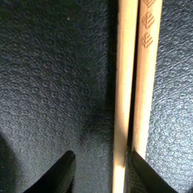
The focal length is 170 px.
**Question:** Distance the end effector must still advance to come level with the large round black tray at x=28, y=70 (centimeters)?
**Answer:** Approximately 0.6cm

**Question:** how far left right up down to get on the chopsticks at x=137, y=80
Give it in centimeters.
**Answer:** 1.7cm to the right / 4.5cm up

**Question:** How much distance separates the camera from the chopsticks at x=137, y=80 (centimeters)?
**Answer:** Approximately 7.8cm

**Question:** Which direction, up or down in its own view, must the hand go to point right at the large round black tray at x=28, y=70?
**Answer:** Up

